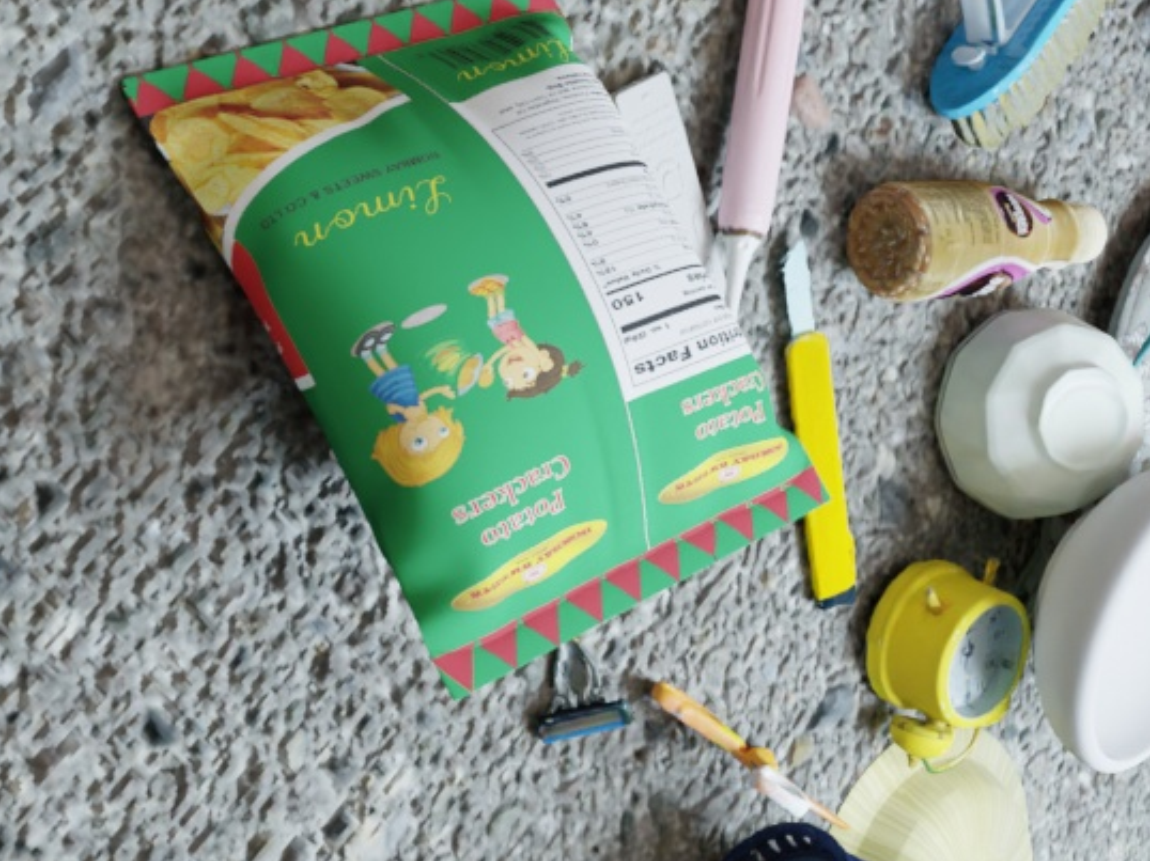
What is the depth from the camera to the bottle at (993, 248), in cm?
101.6
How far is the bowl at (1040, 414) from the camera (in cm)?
104.3
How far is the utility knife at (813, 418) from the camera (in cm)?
97.3
